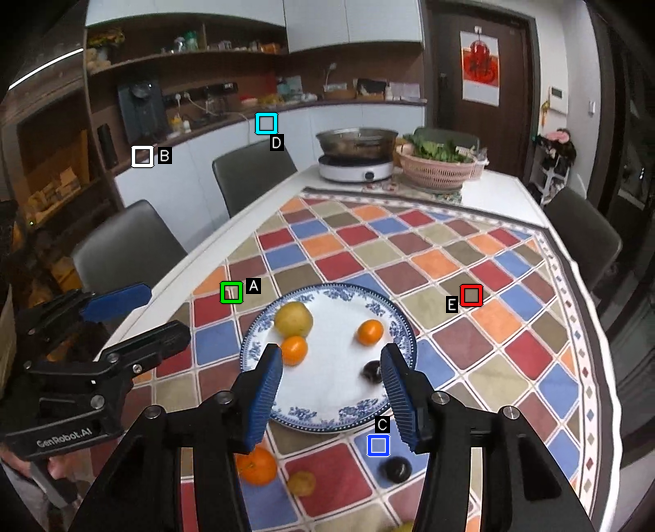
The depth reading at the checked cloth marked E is 0.356 metres.
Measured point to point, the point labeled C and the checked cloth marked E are 0.267 metres apart.
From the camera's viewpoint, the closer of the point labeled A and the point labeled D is the point labeled A.
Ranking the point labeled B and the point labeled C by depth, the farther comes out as the point labeled B.
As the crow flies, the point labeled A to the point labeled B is 0.797 metres.
